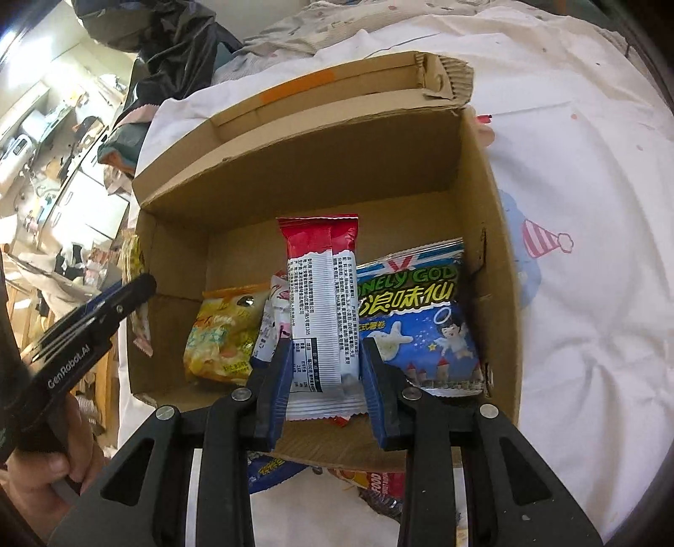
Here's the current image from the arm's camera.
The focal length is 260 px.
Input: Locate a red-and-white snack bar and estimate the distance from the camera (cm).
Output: (322, 312), 12 cm
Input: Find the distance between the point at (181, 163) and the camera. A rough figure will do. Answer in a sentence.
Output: That's 25 cm.
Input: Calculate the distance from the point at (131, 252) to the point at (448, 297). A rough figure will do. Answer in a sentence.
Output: That's roughly 22 cm.
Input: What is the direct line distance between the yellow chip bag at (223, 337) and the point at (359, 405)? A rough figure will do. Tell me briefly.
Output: Roughly 14 cm.
